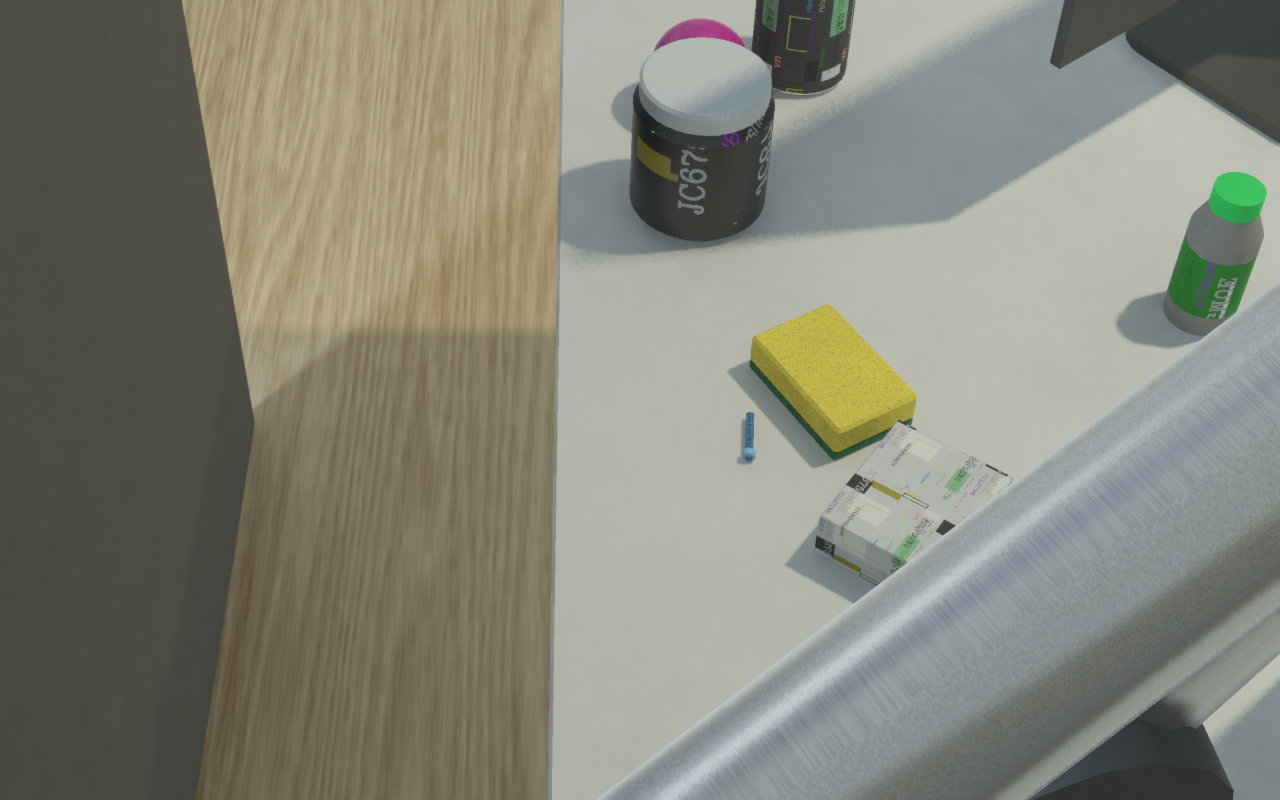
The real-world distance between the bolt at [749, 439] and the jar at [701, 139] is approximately 0.19 m.
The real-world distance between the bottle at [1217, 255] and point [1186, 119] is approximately 0.22 m.
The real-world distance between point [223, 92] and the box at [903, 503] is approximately 1.59 m.
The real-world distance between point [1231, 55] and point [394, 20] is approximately 1.41 m.
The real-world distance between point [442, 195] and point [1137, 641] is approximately 1.78 m.
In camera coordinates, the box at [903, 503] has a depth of 1.03 m.
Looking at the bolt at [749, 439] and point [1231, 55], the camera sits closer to the bolt at [749, 439].
